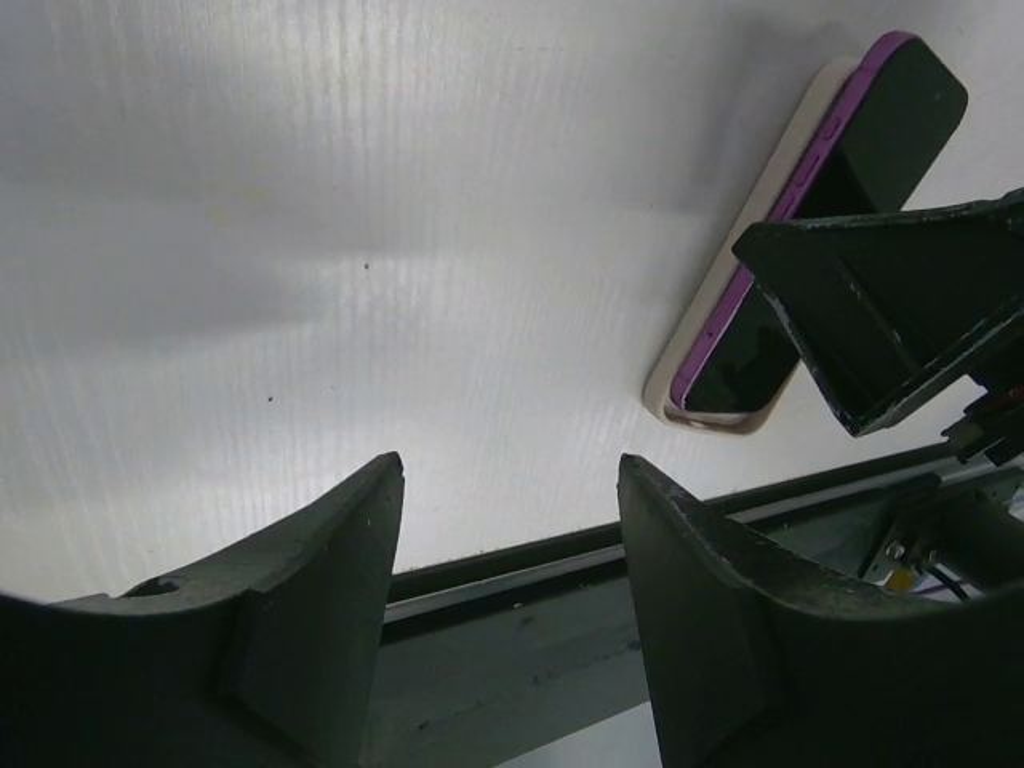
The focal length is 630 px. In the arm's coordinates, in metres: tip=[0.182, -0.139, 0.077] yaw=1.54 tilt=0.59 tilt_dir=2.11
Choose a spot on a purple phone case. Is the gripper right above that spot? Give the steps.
Purple phone case: pixel (858, 84)
Spot straight below the gripper: (410, 352)
Error right in the picture ≈ 0.153 m
Error up in the picture ≈ 0.069 m
Picture right, in the arm's axes = (cos(yaw), sin(yaw)) = (cos(1.54), sin(1.54)) = (0.031, 1.000)
Picture up, in the arm's axes = (-sin(yaw), cos(yaw)) = (-1.000, 0.031)
Move = error right · picture right + error up · picture up = 0.153 · (0.031, 1.000) + 0.069 · (-1.000, 0.031) = (-0.064, 0.155) m
New position = tip + move = (0.182, -0.139) + (-0.064, 0.155) = (0.118, 0.016) m
Distance to move = √((-0.064)² + 0.155²) = 0.168 m
Lined up (within 0.02 m)? 0.168 ≥ 0.02, so no
